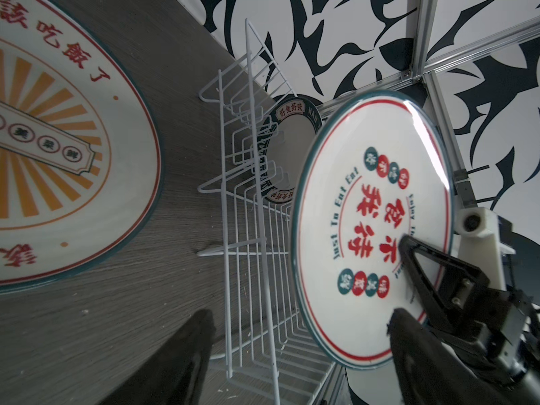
Depth estimate for the spot at 505,244, please. Answer: 21.1 cm
how far away is the spot at 469,228 from the camera in this shot Answer: 23.0 cm
Which one is closer to the lens, the spot at 403,125 or the spot at 281,68, in this image? Answer: The spot at 403,125
How far is the spot at 405,243 from me, looking through this camera? Answer: 19.9 cm
How far does the spot at 384,98 lie from the point of view of this shot? Answer: 16.4 cm
What's the camera depth reading for the spot at 125,386? Answer: 6.9 cm
I need the actual distance from the spot at 384,98 to the spot at 469,228, not the on-screen one. Answer: 18.3 cm
